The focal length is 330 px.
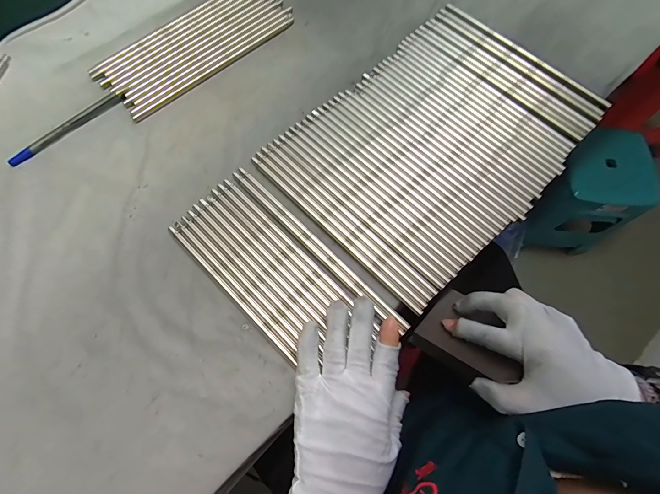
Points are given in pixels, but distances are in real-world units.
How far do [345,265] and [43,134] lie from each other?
0.349m

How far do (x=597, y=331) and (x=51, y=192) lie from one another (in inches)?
59.53

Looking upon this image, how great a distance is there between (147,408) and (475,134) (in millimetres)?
413

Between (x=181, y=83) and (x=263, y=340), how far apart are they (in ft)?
0.993

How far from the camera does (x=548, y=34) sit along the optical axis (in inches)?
18.07

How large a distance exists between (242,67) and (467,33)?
276mm

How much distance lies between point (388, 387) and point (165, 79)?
0.396 meters

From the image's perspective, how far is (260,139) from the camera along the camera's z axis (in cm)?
36.0

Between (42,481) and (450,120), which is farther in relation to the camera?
(450,120)

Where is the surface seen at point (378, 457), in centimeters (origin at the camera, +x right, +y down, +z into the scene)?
(3.5, 15.4, 23.9)

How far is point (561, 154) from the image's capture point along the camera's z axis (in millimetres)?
369

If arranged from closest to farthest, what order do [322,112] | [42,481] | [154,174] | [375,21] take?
[42,481], [154,174], [322,112], [375,21]

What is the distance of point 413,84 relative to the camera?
0.396 meters

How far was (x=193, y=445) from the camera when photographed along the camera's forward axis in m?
0.257

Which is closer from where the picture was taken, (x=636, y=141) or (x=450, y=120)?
(x=450, y=120)

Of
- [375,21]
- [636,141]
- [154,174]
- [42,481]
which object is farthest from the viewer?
[636,141]

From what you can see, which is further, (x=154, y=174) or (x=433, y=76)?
(x=433, y=76)

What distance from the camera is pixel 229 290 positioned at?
0.297 meters

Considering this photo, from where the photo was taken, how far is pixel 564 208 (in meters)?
0.980

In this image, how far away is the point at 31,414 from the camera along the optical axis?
25.6 centimetres

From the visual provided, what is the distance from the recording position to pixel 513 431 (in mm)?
238

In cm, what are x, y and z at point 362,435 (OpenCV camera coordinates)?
(2.4, 13.9, 24.0)

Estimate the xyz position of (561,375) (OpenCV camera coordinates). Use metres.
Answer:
(0.181, 0.101, 0.268)
